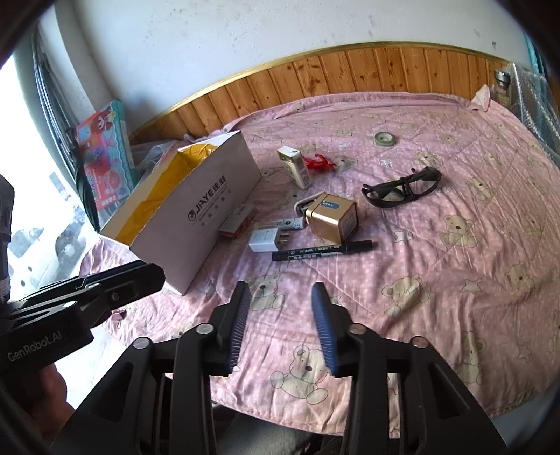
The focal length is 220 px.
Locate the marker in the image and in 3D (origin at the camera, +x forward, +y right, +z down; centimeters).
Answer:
[322,250], at (27.0, 5.7, 2.4)

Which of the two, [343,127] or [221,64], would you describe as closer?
[343,127]

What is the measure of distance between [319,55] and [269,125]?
312 millimetres

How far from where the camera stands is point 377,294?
0.21 m

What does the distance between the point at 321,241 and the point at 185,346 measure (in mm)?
252

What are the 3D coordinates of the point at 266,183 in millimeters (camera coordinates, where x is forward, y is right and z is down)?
(452, -23, -103)

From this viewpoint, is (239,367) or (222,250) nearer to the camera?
(239,367)

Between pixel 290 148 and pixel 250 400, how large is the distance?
1.250 feet

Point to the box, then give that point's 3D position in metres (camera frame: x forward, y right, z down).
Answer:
(196,217), at (0.328, -0.129, -0.023)

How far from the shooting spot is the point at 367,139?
43.4cm

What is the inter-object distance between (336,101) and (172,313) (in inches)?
30.02

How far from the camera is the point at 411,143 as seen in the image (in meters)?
0.38

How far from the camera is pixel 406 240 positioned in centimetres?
24.3

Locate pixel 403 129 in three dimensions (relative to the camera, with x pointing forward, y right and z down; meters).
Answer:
(0.429, 0.316, -0.257)

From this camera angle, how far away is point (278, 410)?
0.535ft

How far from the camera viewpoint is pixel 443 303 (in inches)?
6.76

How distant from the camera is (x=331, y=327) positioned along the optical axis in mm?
81

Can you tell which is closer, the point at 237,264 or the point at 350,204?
the point at 350,204

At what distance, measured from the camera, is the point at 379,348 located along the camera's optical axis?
0.06 m
